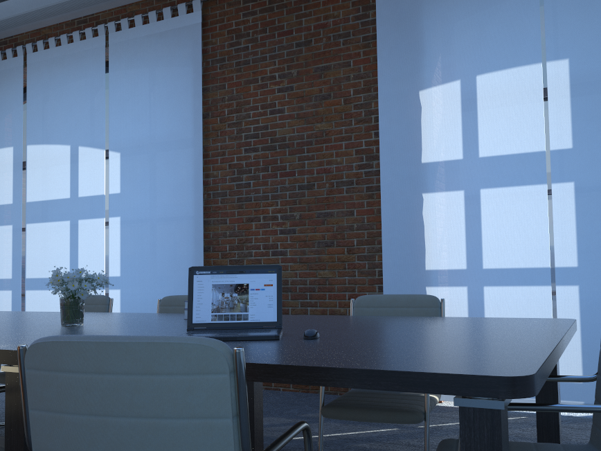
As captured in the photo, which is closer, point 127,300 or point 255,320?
point 255,320

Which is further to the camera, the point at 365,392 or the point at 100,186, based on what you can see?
the point at 100,186

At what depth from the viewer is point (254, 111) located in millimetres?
5858

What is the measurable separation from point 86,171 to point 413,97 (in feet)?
12.1

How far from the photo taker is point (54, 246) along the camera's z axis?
270 inches

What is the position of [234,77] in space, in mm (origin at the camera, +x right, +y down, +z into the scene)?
(-639, -1434, 5989)

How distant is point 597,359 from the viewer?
4.31 m

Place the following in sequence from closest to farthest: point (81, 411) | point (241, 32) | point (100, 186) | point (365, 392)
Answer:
point (81, 411)
point (365, 392)
point (241, 32)
point (100, 186)

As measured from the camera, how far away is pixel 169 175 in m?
6.18

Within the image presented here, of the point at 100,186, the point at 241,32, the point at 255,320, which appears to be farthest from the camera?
the point at 100,186

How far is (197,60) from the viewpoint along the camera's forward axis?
6.11 m

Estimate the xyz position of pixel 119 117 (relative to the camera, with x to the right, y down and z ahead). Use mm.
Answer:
(-1906, -1137, 6535)

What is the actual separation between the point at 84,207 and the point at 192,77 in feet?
6.17

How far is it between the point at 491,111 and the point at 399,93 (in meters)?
0.78

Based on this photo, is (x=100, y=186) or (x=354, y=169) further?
(x=100, y=186)

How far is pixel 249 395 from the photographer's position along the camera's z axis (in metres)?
3.54

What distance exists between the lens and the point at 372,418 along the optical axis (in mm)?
2892

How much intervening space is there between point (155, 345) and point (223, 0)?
5432mm

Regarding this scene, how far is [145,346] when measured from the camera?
1.29m

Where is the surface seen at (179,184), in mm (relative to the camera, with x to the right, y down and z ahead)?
(-1196, -404, 6117)

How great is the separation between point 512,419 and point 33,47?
21.2 feet

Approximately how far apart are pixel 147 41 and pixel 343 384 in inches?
223

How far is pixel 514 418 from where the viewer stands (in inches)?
170
